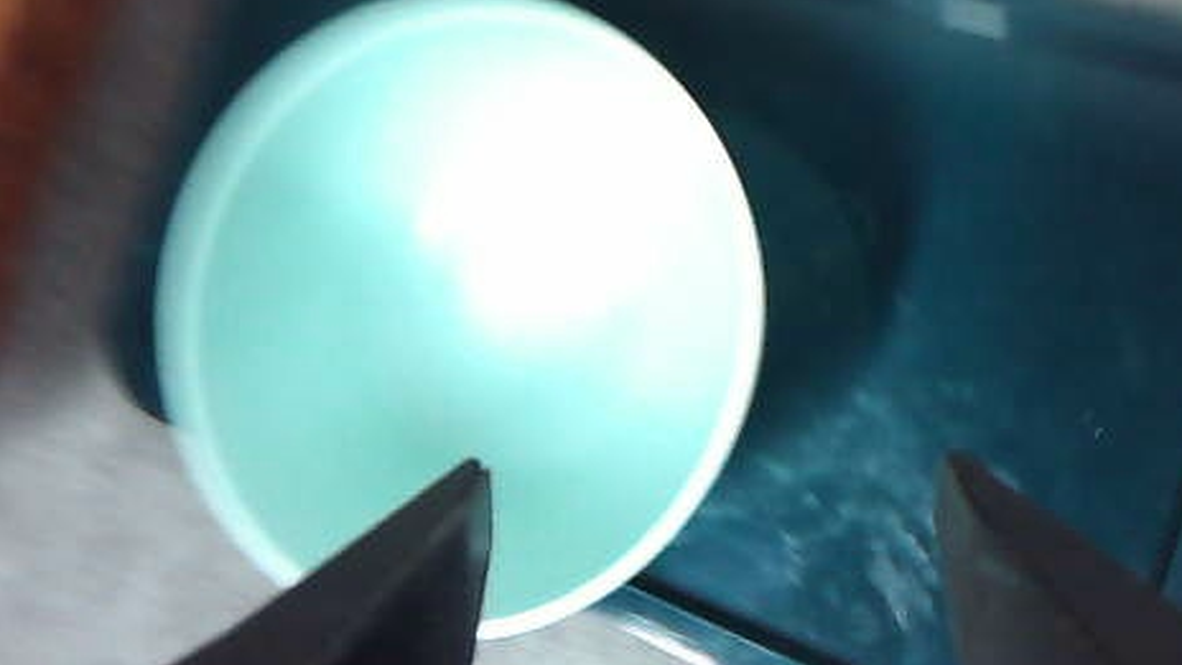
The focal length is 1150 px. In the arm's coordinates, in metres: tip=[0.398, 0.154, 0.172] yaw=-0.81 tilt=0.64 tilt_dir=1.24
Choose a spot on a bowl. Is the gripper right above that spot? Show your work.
Bowl: pixel (462, 289)
Going straight down, the gripper lands at: (903, 471)
Offset right in the image ≈ -0.101 m
Offset up in the image ≈ 0.040 m
Image right, in the arm's axes = (cos(yaw), sin(yaw)) = (cos(-0.81), sin(-0.81)) = (0.689, -0.724)
Image up, in the arm's axes = (-sin(yaw), cos(yaw)) = (0.724, 0.689)
Move = offset right × image right + offset up × image up = -0.101 × (0.689, -0.724) + 0.040 × (0.724, 0.689) = (-0.041, 0.101) m
New position = tip + move = (0.398, 0.154) + (-0.041, 0.101) = (0.357, 0.255) m
Distance to move = √((-0.041)² + 0.101²) = 0.109 m
Lined up (within 0.02 m)? 0.109 ≥ 0.02, so no
